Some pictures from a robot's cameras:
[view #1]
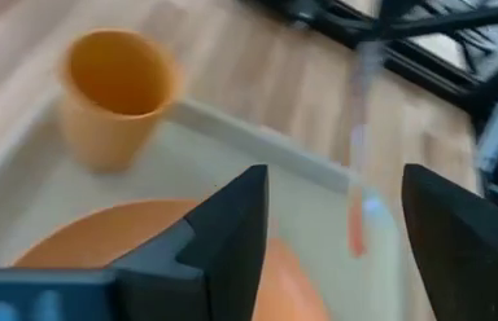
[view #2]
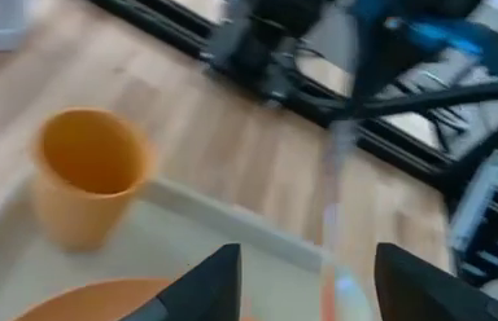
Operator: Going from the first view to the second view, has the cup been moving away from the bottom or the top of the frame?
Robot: The top.
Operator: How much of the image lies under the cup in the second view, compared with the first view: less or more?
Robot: Less.
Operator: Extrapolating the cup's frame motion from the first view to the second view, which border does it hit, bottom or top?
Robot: Bottom.
